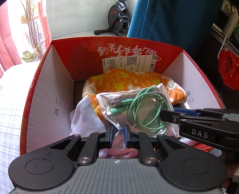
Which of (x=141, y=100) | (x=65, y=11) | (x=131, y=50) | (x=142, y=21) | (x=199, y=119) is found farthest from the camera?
(x=65, y=11)

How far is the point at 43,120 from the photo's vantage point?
0.113 m

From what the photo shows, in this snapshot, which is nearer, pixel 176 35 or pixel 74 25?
pixel 176 35

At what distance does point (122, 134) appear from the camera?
0.145m

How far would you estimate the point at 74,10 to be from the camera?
118.3 cm

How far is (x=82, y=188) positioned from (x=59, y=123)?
0.132 meters

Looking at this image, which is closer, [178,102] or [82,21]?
[178,102]

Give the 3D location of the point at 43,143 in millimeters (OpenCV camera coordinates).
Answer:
(-84, 48, 101)

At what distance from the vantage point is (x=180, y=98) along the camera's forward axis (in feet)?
0.644

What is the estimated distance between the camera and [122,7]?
1.042 m

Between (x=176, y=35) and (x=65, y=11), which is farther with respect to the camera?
(x=65, y=11)

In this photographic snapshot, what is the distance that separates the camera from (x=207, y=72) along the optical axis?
445mm

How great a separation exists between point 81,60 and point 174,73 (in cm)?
22.8

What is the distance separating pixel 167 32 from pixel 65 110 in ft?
1.251

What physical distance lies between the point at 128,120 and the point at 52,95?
0.397 ft

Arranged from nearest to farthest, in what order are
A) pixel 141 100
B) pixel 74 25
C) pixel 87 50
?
pixel 141 100 → pixel 87 50 → pixel 74 25

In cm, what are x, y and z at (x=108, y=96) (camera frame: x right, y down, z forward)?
(-1.3, -0.7, 16.7)

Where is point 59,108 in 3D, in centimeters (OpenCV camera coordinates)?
(-9.2, 1.2, 16.0)

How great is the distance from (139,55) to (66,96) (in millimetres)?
177

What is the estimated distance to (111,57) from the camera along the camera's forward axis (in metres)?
0.224

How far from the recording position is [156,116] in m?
0.171

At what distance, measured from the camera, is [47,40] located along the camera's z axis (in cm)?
60.3

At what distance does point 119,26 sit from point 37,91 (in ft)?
5.072
